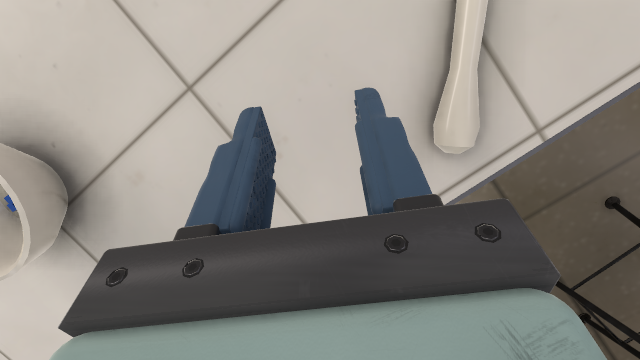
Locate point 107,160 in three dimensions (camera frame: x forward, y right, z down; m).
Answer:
(0.280, -0.194, -0.018)

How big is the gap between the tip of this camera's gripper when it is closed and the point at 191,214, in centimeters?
7.8

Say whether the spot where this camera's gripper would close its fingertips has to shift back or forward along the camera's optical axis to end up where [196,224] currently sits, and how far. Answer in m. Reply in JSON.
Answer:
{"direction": "back", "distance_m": 0.061}

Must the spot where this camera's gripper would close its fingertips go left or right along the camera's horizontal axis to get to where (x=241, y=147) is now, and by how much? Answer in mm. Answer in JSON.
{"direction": "left", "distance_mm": 27}

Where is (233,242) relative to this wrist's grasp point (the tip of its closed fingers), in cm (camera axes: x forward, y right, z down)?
(-8.2, -1.6, 4.2)

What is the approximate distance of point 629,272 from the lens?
1.15m

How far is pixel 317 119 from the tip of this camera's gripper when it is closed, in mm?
104

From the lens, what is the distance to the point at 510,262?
55 mm

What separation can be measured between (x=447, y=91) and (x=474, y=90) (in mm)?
17

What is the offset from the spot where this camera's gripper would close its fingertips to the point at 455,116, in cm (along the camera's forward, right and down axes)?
(6.4, 9.9, -1.7)

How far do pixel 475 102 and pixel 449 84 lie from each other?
22mm

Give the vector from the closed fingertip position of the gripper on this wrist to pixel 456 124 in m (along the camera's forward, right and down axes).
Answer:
(0.064, 0.099, -0.011)

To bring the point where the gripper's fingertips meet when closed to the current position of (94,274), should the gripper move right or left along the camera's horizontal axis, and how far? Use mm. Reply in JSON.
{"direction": "left", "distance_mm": 47}

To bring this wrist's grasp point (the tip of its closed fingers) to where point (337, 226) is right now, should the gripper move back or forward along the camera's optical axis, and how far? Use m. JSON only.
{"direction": "back", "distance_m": 0.083}

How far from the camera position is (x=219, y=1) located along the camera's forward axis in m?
0.23

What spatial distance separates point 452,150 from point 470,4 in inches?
3.81

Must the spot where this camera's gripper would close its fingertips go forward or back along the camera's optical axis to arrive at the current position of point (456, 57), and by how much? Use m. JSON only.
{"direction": "forward", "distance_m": 0.063}

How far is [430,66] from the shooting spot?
23.4cm

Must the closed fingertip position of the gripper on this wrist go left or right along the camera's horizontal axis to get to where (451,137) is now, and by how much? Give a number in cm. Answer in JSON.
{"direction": "right", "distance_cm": 9.7}

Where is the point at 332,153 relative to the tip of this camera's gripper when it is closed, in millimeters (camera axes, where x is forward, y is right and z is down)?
(109, 14, 5)
